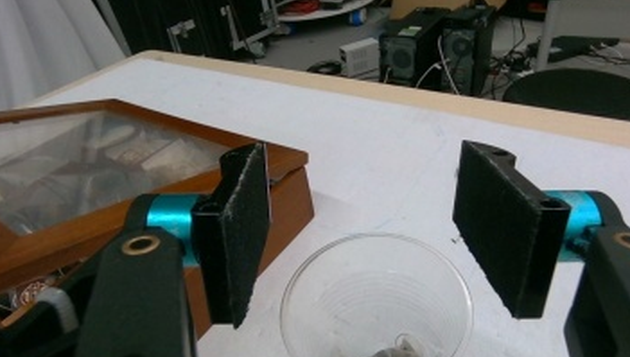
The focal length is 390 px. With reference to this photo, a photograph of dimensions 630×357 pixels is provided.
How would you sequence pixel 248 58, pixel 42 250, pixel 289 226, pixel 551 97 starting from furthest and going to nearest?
pixel 248 58 > pixel 551 97 > pixel 289 226 > pixel 42 250

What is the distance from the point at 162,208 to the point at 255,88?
47.9 cm

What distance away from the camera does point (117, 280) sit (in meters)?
0.06

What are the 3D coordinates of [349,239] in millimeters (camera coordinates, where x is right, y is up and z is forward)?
(15, -27, 170)

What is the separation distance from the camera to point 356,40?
2.60 m

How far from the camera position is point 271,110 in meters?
0.48

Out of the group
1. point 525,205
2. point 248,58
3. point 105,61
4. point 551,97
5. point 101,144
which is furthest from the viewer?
point 248,58

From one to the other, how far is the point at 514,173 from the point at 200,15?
2.27 meters

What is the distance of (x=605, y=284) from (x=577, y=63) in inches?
90.00

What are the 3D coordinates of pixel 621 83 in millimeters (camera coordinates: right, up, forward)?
(686, 213, 845)

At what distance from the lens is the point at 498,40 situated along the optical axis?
216.7cm

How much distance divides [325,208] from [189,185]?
11.1 cm

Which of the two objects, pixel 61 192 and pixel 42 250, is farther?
pixel 61 192

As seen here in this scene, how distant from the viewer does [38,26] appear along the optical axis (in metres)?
1.65

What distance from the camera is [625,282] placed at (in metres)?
0.06

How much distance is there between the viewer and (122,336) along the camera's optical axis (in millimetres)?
52

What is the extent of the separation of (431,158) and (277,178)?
157 mm

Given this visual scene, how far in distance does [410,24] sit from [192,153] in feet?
5.02

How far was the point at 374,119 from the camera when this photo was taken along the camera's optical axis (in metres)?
0.43

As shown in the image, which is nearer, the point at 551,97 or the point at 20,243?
the point at 20,243

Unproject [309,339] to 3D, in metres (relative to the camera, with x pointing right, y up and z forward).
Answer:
(-0.002, -0.066, 0.156)

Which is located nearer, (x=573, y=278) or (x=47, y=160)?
(x=573, y=278)

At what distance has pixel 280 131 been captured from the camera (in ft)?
1.43
